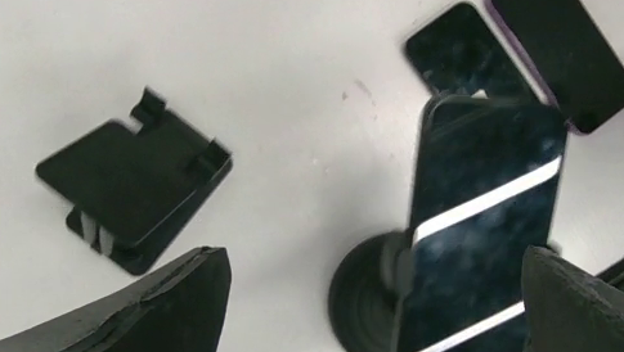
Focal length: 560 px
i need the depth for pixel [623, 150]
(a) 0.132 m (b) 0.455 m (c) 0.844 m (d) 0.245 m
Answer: b
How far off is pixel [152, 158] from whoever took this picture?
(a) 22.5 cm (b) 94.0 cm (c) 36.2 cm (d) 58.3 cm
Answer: c
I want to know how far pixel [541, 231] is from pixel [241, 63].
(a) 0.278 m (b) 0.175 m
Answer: a
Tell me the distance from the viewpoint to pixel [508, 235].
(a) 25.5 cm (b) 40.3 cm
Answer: a
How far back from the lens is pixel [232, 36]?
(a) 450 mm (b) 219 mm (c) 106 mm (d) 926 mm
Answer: a
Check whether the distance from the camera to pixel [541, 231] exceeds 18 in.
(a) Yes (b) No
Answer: b
